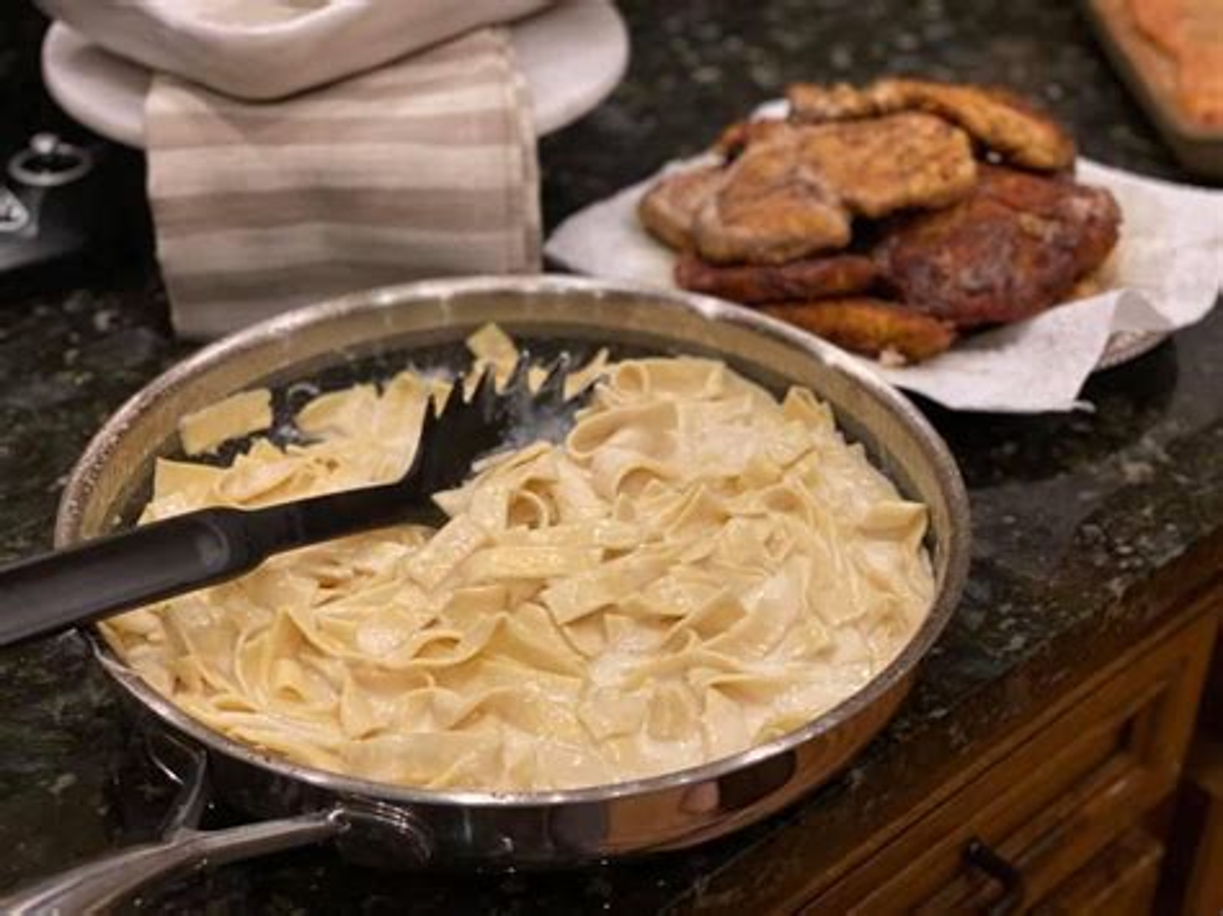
By real-world size, the winner out of the creamy pasta near (548, 592) and the fried chicken piece near (829, 184) is the creamy pasta.
The fried chicken piece near (829, 184) lies at roughly 45.5 inches from the camera.
Comparing the folded cloth napkin near (341, 184) with the creamy pasta near (548, 592), the nearer to the camera is the creamy pasta.
